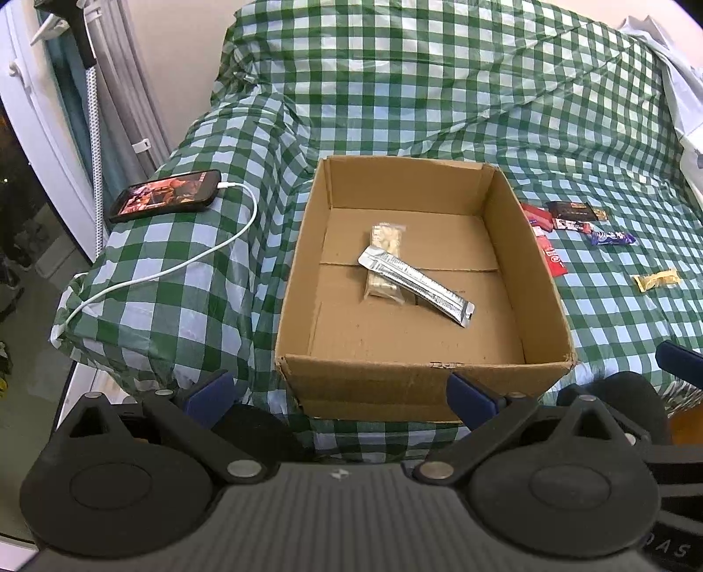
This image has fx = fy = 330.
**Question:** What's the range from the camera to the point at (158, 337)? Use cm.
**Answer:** 27.0 cm

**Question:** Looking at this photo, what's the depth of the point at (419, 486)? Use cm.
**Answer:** 5.4 cm

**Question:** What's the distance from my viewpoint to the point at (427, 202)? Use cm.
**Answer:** 51.0 cm

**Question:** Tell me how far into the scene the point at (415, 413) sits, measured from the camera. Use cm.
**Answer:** 33.0 cm

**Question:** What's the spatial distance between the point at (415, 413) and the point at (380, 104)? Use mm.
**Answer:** 645 mm

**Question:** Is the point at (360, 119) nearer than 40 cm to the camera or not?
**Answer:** no

